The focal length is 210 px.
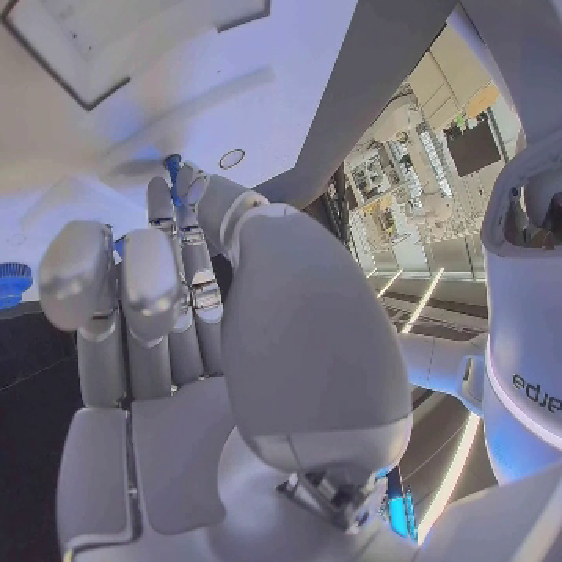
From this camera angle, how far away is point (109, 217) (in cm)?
12.3

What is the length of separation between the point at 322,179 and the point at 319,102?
0.30 meters

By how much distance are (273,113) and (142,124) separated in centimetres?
9.3

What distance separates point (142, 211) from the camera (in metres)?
0.14

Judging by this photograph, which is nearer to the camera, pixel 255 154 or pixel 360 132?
pixel 255 154

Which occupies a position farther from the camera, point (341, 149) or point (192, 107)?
point (341, 149)

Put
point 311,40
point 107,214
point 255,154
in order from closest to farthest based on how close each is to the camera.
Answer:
1. point 311,40
2. point 107,214
3. point 255,154

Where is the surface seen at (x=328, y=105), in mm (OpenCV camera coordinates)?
(48, -124, 164)

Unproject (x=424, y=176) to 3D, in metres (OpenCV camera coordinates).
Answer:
(2.030, -1.059, 2.463)

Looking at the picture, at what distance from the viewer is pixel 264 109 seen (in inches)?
4.82

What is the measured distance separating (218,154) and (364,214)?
3470mm

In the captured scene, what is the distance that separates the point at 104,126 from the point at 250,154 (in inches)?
4.89

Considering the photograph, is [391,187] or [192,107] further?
[391,187]

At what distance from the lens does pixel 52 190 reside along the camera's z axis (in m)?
0.07

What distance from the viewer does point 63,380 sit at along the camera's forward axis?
0.47m

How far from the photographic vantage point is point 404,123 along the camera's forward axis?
2.15m

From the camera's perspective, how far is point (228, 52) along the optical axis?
0.07 meters

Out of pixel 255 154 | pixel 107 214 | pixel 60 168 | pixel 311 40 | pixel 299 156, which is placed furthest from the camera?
pixel 299 156

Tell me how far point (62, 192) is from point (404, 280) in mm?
4761

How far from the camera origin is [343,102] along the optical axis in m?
0.17

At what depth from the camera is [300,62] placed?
9.8cm

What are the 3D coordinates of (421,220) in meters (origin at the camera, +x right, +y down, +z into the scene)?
(2.139, -0.650, 2.813)

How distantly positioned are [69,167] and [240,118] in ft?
0.35
